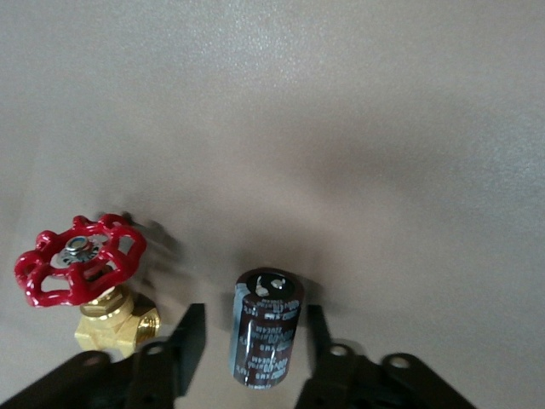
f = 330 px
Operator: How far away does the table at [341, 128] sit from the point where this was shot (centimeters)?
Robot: Around 13 centimeters
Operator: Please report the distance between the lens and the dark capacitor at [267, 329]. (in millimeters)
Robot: Around 136 millimeters
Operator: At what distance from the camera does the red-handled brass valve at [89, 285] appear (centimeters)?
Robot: Around 13 centimeters
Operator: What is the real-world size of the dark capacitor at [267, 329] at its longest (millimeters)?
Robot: Around 54 millimeters
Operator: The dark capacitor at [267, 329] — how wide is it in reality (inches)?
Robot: Around 1 inch
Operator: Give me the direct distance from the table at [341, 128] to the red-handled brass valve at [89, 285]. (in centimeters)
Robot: Around 12 centimeters
